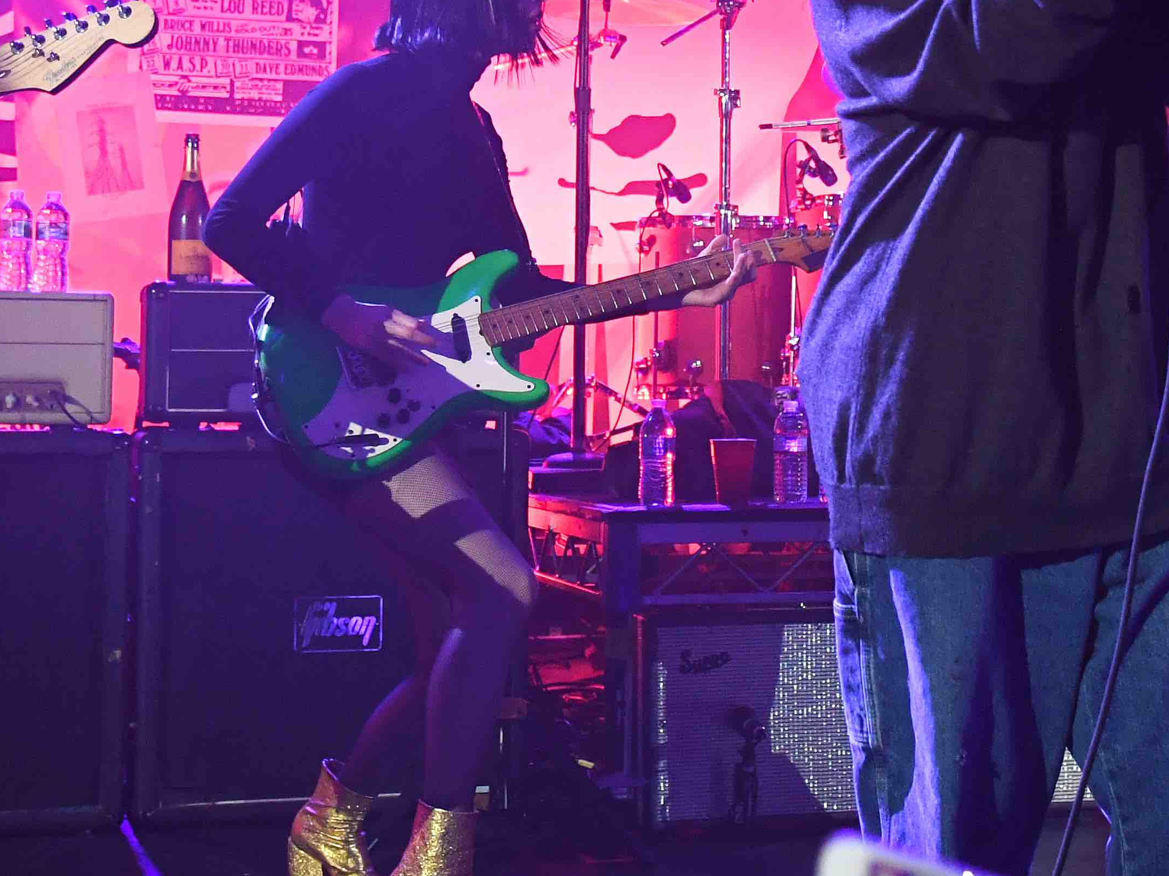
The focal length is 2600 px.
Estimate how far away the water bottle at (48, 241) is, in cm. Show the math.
Edge pixels: (53, 192), (49, 291)
Actual span ≈ 20.4 cm
Span in pixels = √((53 - 49)² + (291 - 192)²) = 99 px
Depth = focal length · actual span / span in pixels = 2600 · 20.4 / 99 = 535.8 cm
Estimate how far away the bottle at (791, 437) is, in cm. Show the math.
Edge pixels: (794, 384), (793, 505)
Actual span ≈ 24.8 cm
Span in pixels = √((794 - 793)² + (505 - 384)²) = 121 px
Depth = focal length · actual span / span in pixels = 2600 · 24.8 / 121 = 532.9 cm
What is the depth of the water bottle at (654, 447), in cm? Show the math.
Edge pixels: (655, 401), (657, 507)
Actual span ≈ 21.1 cm
Span in pixels = √((657 - 655)² + (507 - 401)²) = 106 px
Depth = focal length · actual span / span in pixels = 2600 · 21.1 / 106 = 517.5 cm
